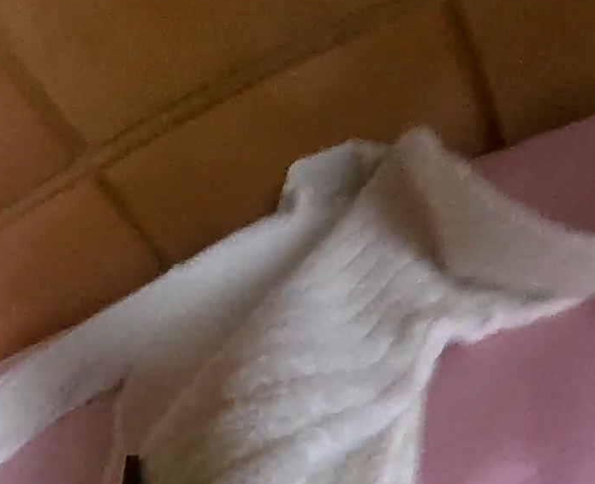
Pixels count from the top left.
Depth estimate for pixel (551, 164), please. 0.425 m
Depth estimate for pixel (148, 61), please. 0.455 m
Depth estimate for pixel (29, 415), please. 0.425 m
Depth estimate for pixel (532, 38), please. 0.458 m
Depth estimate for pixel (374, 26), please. 0.454 m
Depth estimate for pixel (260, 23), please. 0.446 m
